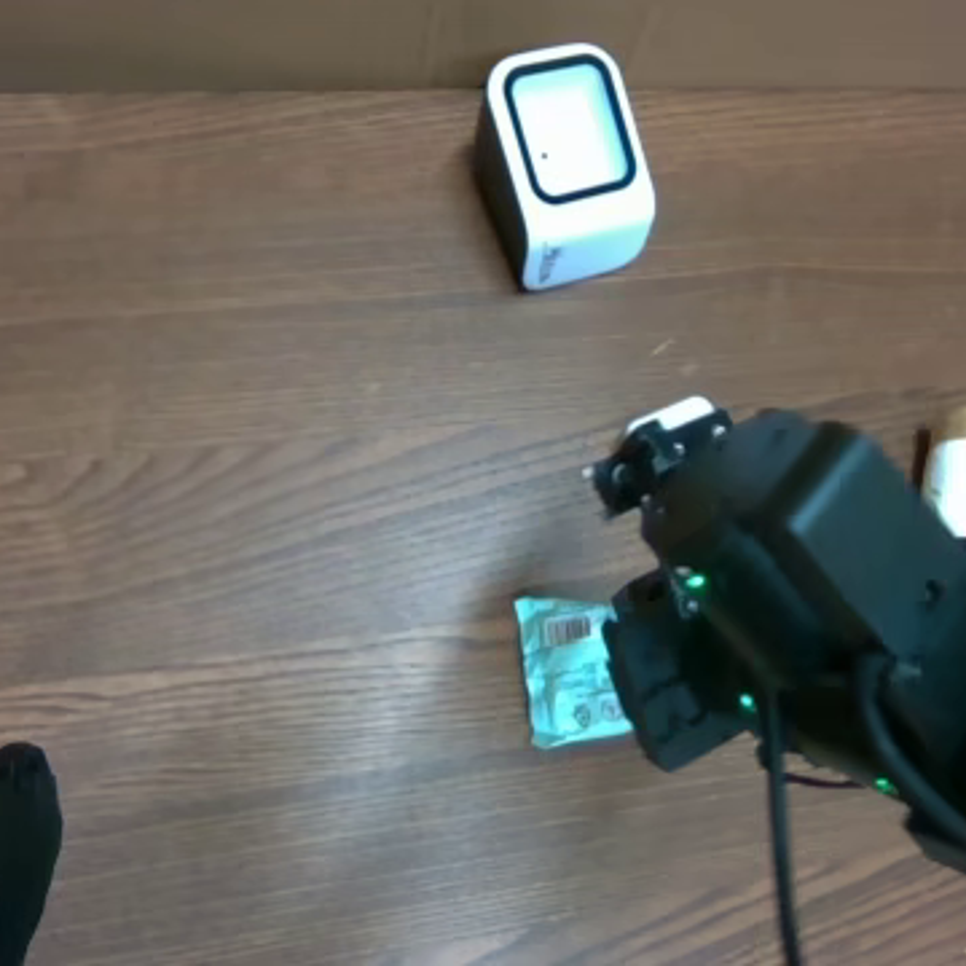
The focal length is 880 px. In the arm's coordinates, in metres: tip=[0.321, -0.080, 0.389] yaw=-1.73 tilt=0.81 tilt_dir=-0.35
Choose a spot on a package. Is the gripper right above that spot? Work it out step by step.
Package: at (564, 656)
Where the gripper would land: (349, 786)
Gap right in the image ≈ 0.111 m
Gap up in the image ≈ 0.071 m
Image right, in the arm's axes = (cos(yaw), sin(yaw)) = (cos(-1.73), sin(-1.73)) = (-0.159, -0.987)
Image up, in the arm's axes = (-sin(yaw), cos(yaw)) = (0.987, -0.159)
Move = gap right × image right + gap up × image up = 0.111 × (-0.159, -0.987) + 0.071 × (0.987, -0.159) = (0.052, -0.121) m
New position = tip + move = (0.321, -0.080) + (0.052, -0.121) = (0.373, -0.201) m
Distance to move = √(0.052² + (-0.121)²) = 0.132 m
Lined up (within 0.02 m)? 0.132 ≥ 0.02, so no
